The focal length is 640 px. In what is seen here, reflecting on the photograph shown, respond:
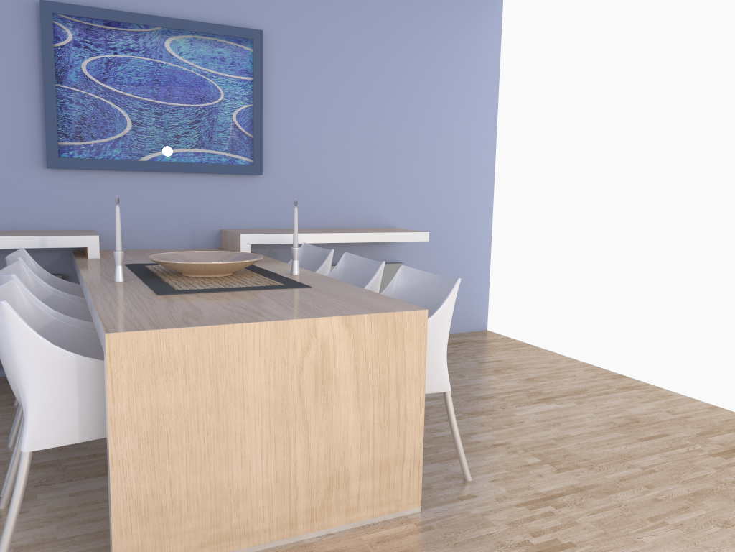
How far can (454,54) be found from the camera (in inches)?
187

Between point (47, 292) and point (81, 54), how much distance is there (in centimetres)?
162

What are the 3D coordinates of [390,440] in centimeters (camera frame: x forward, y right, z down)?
(213, 8, 55)

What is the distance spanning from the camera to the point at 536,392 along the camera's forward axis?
11.8 ft

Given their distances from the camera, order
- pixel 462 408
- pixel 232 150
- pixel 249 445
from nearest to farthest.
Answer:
pixel 249 445
pixel 462 408
pixel 232 150

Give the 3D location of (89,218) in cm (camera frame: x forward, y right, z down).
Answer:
(377, -165, -34)

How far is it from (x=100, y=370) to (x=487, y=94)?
12.8ft

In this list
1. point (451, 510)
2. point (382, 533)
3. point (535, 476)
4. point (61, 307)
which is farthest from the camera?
point (61, 307)

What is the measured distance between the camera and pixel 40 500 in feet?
7.36

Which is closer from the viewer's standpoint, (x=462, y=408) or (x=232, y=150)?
(x=462, y=408)

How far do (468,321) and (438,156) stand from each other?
1.34 meters

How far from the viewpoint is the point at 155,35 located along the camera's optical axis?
12.3 ft

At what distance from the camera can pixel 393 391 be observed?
2109 mm

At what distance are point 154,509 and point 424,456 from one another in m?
1.23

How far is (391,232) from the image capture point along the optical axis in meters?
4.17

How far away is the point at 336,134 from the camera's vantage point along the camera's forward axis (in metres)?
4.40

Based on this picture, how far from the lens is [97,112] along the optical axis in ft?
12.0

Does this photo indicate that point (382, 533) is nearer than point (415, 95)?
Yes

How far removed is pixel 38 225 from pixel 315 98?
6.23 ft

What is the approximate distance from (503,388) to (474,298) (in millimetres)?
1531

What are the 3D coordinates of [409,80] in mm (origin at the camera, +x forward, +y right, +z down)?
(4604, 304, -1409)

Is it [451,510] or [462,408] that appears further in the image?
[462,408]

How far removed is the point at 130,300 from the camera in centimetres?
218
